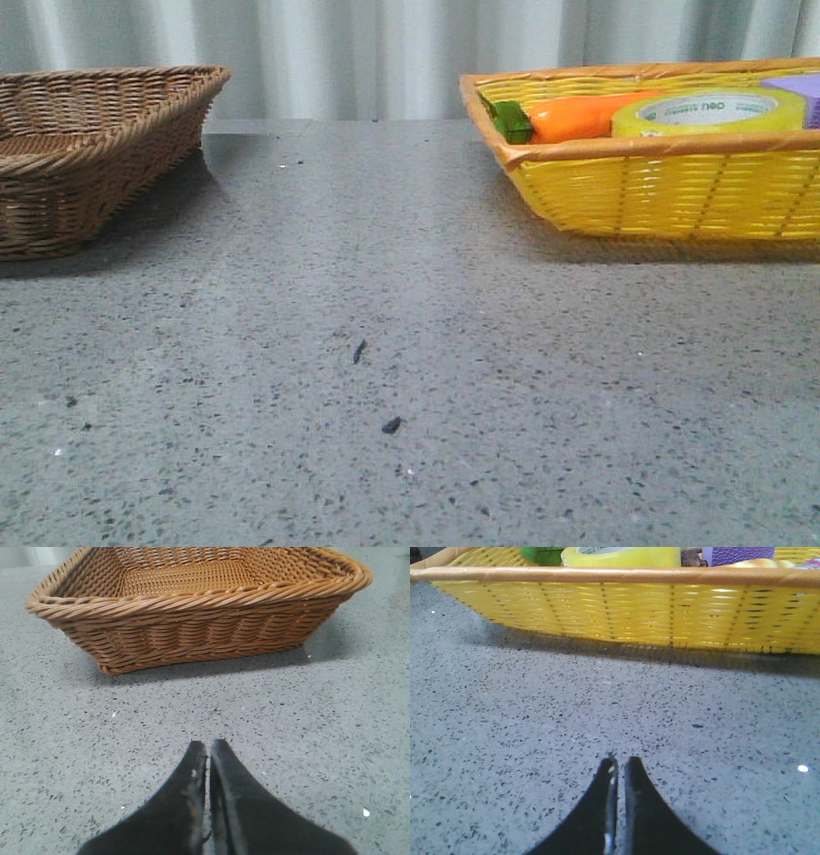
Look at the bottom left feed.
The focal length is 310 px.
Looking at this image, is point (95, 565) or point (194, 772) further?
point (95, 565)

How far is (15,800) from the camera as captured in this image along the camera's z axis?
6.42 inches

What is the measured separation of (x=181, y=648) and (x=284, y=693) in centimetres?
8.5

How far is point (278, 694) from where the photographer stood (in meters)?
0.225

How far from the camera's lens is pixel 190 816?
0.064 metres

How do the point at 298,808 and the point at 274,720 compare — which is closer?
the point at 298,808

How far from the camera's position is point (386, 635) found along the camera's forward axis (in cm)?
28.8

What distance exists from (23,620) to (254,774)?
0.322m

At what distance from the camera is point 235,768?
0.294 feet

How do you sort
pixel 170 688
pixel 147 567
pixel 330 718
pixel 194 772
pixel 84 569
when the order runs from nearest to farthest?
pixel 194 772 → pixel 330 718 → pixel 170 688 → pixel 84 569 → pixel 147 567

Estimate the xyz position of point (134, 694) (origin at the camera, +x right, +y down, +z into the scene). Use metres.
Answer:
(-0.052, 0.005, 0.233)

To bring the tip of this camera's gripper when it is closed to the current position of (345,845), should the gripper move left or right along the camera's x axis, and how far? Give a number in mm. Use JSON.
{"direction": "right", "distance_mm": 24}

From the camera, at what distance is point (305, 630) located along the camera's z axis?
25.2cm

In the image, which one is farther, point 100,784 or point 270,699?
point 270,699

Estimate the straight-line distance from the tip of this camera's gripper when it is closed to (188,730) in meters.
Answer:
0.084

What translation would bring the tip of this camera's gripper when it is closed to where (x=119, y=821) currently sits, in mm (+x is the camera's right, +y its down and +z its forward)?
(-40, 30, 35)

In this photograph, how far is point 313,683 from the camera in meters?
0.233

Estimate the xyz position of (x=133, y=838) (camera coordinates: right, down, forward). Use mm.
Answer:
(-12, 26, 55)

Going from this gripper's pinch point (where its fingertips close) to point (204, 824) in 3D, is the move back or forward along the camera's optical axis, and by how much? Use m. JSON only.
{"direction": "forward", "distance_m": 0.032}

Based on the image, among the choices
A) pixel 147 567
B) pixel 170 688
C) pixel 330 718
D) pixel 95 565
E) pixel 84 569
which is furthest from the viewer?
pixel 147 567

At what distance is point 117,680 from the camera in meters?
0.250

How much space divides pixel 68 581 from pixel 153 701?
133 mm

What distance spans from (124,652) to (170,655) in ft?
0.118

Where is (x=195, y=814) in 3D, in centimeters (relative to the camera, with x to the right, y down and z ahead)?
(-0.2, 2.6, 6.6)

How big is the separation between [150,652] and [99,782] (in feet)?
0.353

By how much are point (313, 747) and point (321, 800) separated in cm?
3.5

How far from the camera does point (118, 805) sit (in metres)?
0.158
